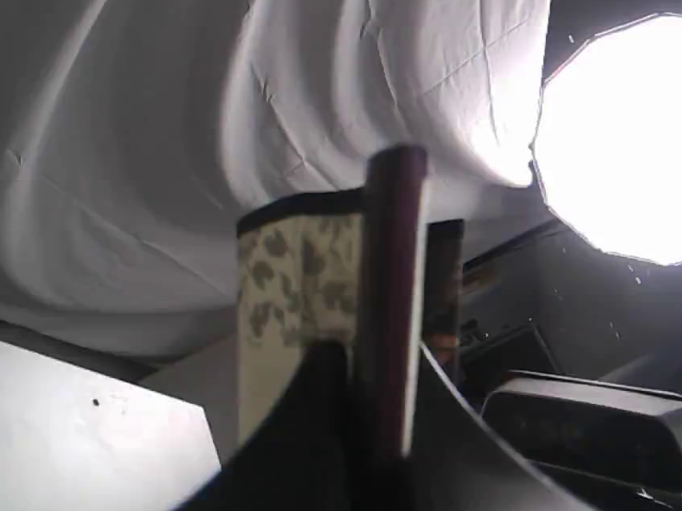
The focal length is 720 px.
Q: The spot at pixel (188, 52) closer than 0.7 m to the lens?
A: nope
Q: The bright round studio light seen at (675, 134) is less than 1 m from camera, true?
A: nope
Q: Can you tell how far the spot at pixel (163, 370) is from the camera? Measure in metres.
A: ~2.39 m
Q: Work out how far the spot at pixel (186, 420) is from the camera's viewpoint. Measure in metres.
A: ~0.63 m
Q: Need depth of the spot at pixel (564, 84) from the camera. Measure in metres.
A: ~2.40 m
Q: Measure the spot at pixel (363, 69) to the bright round studio light seen at (675, 134), straight line. Measure in metres.
A: ~1.42 m
